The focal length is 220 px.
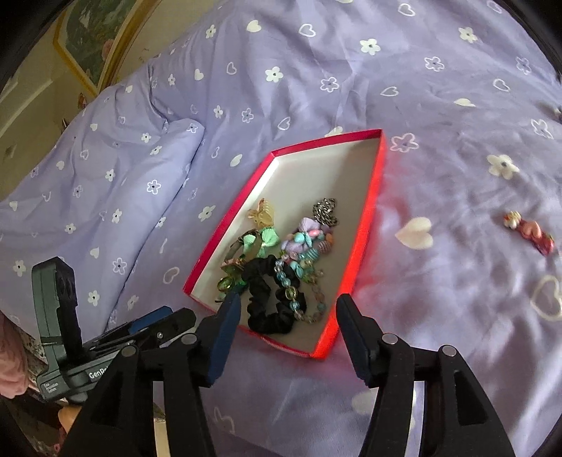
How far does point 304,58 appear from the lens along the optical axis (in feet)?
1.18

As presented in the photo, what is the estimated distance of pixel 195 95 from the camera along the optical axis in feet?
1.78

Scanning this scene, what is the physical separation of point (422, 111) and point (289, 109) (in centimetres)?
29.2

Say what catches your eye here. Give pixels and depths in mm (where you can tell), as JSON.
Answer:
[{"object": "pink clip", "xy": [530, 234]}, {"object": "black scrunchie", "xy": [267, 306], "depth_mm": 200}, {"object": "beaded bracelet", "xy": [295, 283]}]

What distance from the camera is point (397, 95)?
28.1 cm

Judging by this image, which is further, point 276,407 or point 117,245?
point 117,245

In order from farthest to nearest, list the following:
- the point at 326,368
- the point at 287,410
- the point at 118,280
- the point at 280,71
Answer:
1. the point at 118,280
2. the point at 280,71
3. the point at 326,368
4. the point at 287,410

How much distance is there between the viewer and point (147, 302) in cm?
33.8

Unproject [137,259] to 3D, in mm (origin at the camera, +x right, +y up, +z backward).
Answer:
(-400, -49, -487)

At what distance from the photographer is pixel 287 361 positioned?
146 millimetres

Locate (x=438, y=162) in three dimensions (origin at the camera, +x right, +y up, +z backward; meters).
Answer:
(0.176, 0.090, -0.191)

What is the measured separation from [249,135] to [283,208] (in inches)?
12.28

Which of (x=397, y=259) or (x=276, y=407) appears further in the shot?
(x=397, y=259)

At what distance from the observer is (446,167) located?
7.10 inches

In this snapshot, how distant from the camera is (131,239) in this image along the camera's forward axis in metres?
0.48

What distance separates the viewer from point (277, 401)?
117mm

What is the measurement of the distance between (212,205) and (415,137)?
1.265ft

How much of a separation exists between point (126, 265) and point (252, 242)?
1.473 ft
